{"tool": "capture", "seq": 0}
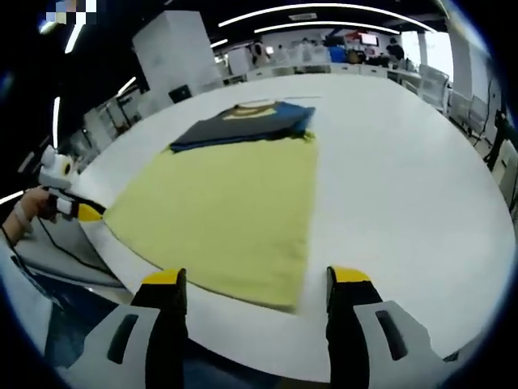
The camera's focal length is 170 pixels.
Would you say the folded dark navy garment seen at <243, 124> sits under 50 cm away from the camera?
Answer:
Yes.
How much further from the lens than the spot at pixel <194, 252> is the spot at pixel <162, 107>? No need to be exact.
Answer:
Approx. 256 cm.
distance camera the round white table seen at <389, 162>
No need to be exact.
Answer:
Approx. 17 cm.
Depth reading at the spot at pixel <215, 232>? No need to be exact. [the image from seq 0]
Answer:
Approx. 16 cm.
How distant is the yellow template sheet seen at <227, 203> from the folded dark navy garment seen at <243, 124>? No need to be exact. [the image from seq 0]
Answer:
Approx. 23 cm.
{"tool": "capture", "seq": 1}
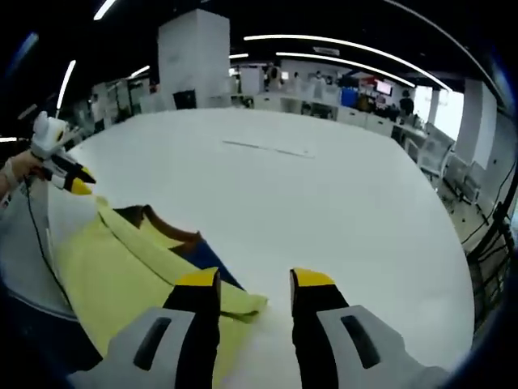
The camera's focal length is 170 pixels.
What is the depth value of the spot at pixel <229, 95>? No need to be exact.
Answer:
Approx. 229 cm.
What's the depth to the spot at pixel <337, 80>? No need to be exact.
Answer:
Approx. 445 cm.
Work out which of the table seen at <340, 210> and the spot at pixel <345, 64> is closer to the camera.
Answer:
The table seen at <340, 210>.
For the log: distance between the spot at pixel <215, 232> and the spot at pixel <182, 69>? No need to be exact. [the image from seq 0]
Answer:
Approx. 310 cm.
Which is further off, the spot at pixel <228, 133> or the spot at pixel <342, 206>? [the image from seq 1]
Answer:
The spot at pixel <228, 133>.
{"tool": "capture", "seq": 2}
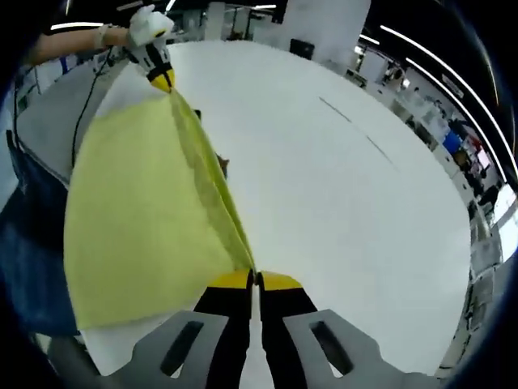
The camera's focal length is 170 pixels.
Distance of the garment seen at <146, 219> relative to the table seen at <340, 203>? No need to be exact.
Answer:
Approx. 21 cm.
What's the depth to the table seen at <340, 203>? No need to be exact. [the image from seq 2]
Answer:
Approx. 19 cm.
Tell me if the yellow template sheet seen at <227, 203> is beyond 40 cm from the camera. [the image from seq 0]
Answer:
No.
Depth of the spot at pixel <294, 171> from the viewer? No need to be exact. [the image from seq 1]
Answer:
Approx. 38 cm.
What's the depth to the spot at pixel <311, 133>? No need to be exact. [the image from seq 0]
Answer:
Approx. 25 cm.
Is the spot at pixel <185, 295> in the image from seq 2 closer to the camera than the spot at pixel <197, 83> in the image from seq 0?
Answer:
Yes.
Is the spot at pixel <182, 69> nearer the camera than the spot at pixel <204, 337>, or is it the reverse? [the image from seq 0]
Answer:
The spot at pixel <204, 337>.
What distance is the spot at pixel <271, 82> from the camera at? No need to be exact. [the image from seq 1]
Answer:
Approx. 357 cm.
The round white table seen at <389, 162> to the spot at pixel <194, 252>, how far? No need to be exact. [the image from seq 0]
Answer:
Approx. 25 cm.
